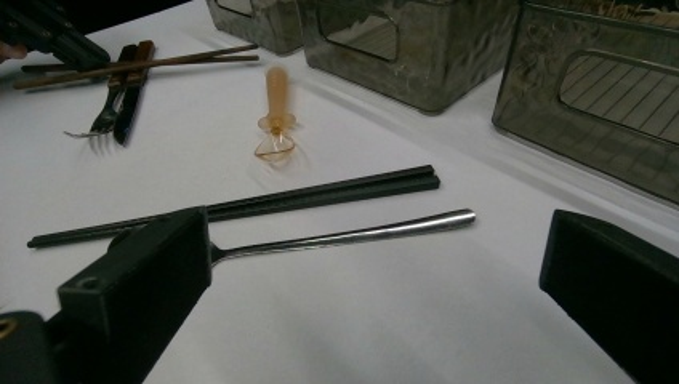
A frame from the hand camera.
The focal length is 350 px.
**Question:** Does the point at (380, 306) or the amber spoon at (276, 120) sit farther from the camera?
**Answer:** The amber spoon at (276, 120)

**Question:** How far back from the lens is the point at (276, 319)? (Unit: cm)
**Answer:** 15.7 centimetres

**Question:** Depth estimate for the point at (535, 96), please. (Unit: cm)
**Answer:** 19.9 centimetres

